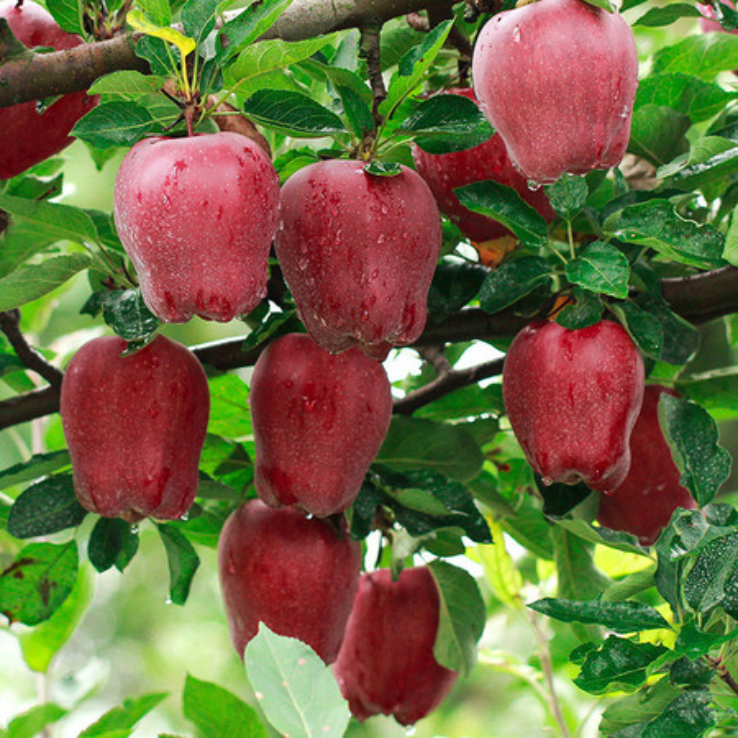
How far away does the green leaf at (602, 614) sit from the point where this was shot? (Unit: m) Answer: 0.792 m
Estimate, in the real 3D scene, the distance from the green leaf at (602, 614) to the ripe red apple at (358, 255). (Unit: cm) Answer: 19.0 cm
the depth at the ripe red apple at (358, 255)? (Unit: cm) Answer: 79.1 cm
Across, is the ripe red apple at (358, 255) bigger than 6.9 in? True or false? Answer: False
